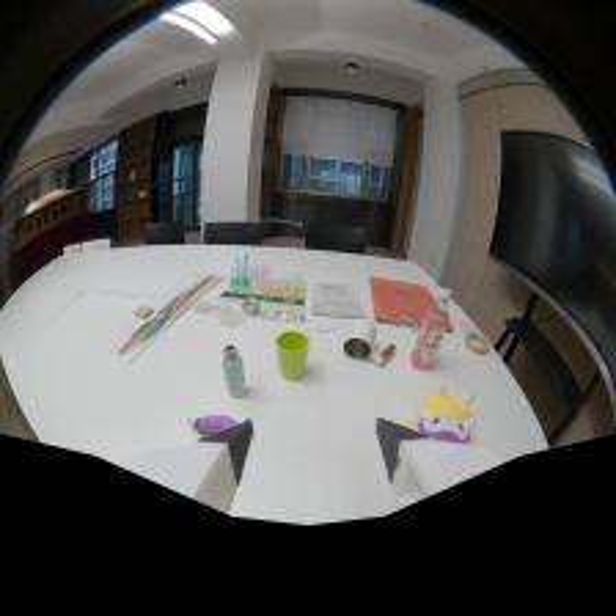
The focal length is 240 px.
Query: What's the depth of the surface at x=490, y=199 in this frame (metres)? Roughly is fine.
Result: 1.71 m
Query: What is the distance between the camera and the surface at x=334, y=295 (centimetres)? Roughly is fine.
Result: 87 cm
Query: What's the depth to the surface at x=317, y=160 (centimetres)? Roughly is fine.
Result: 429 cm
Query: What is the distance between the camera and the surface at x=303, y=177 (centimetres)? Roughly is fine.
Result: 449 cm
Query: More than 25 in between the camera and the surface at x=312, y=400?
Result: nope
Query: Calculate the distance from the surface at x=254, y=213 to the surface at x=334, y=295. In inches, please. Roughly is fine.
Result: 103 in
